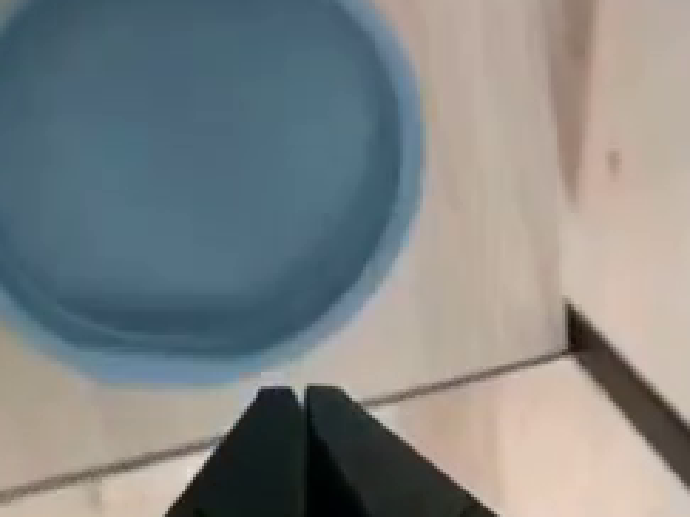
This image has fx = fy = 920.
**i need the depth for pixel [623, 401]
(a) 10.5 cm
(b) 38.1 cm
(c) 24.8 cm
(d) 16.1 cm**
c

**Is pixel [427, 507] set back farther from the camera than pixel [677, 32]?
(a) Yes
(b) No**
b

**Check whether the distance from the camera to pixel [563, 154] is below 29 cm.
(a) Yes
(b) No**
a

